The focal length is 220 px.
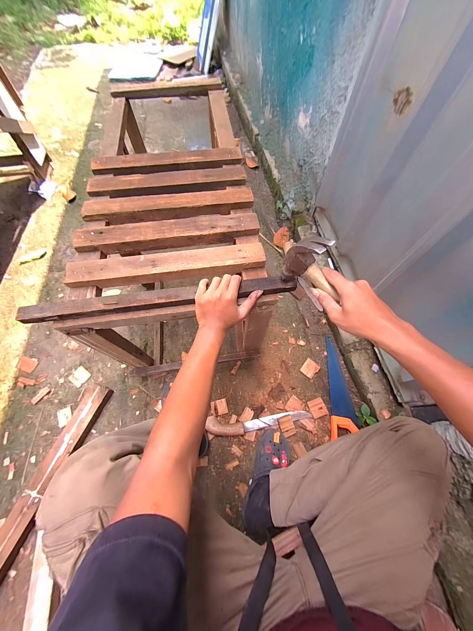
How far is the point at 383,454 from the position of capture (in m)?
0.472

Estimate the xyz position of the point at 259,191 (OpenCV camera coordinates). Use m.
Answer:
(0.135, -0.725, 1.312)

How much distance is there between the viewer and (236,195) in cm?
62.7

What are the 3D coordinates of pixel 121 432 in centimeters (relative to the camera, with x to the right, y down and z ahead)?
(-19.5, 19.9, 37.9)

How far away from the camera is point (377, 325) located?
322mm

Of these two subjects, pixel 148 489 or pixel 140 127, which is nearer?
pixel 148 489

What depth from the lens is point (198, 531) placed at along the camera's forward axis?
1.123 ft

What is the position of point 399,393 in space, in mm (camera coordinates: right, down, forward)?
(518, 248, 712)

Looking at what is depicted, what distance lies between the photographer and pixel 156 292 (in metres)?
0.451

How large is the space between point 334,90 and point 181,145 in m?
1.050

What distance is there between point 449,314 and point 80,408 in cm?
108.1

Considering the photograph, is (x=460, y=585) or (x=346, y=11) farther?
(x=346, y=11)

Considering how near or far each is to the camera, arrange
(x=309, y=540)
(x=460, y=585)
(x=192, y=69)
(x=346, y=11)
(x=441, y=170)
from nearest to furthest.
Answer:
(x=309, y=540) → (x=441, y=170) → (x=460, y=585) → (x=346, y=11) → (x=192, y=69)

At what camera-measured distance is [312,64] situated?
0.865 meters

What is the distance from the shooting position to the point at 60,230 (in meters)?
1.157

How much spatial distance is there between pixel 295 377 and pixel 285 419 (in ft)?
0.502

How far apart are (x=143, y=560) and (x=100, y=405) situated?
2.305 feet

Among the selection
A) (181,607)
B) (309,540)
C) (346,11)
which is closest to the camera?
(181,607)

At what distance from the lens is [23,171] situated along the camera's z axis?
4.553 feet

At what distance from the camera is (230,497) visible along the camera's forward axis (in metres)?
0.675

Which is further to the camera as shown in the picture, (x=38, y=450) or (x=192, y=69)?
(x=192, y=69)

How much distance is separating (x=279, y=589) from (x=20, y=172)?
7.170ft

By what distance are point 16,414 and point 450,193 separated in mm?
1375
